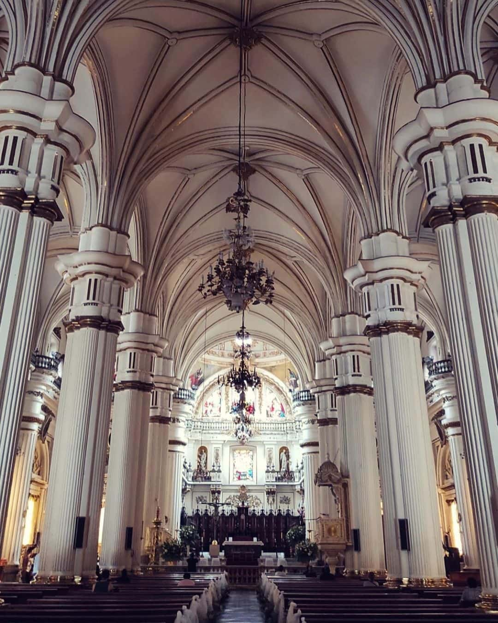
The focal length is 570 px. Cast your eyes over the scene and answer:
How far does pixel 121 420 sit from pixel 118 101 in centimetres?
780

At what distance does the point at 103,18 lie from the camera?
9.03m

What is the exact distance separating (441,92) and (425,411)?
227 inches

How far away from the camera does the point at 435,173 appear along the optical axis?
7832mm

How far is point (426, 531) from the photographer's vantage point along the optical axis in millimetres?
10023

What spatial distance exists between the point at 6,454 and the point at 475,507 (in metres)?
5.29

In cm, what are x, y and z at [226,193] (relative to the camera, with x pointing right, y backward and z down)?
(-73, -1830, -379)

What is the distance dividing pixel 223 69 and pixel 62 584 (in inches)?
437

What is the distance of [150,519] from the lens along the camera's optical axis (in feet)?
61.6

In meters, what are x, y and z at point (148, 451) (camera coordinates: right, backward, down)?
(-3.36, -19.12, 4.67)

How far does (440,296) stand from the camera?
62.2 ft

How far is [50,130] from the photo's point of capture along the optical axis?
766cm

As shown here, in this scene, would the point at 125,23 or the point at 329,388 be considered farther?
the point at 329,388

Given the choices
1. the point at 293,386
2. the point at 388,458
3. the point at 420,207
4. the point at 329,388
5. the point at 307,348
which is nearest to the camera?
the point at 388,458

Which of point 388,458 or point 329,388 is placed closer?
point 388,458

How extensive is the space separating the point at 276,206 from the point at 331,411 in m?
7.28

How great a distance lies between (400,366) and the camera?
11164 millimetres

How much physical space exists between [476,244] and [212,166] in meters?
10.9

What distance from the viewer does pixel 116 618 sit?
15.1 ft

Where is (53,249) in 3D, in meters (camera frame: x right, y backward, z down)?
(-5.97, -17.44, -1.88)

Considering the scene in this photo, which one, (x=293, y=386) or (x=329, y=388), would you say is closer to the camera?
(x=329, y=388)

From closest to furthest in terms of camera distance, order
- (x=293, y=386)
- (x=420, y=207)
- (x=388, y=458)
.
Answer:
(x=388, y=458), (x=420, y=207), (x=293, y=386)

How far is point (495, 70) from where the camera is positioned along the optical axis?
38.0 ft
